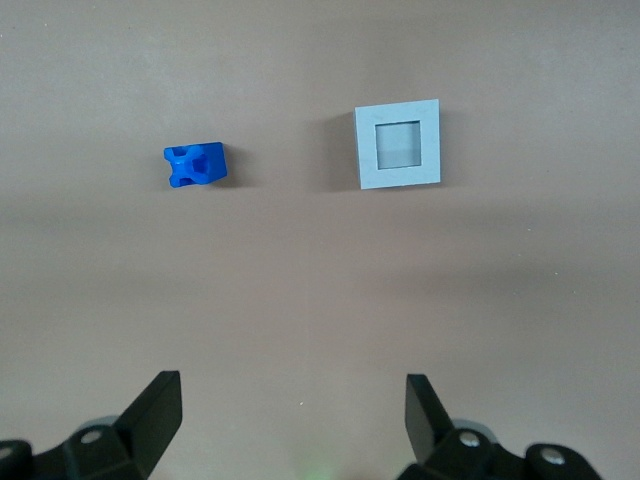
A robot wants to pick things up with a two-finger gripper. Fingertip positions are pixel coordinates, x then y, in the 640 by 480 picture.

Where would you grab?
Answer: [[188, 132], [196, 196]]

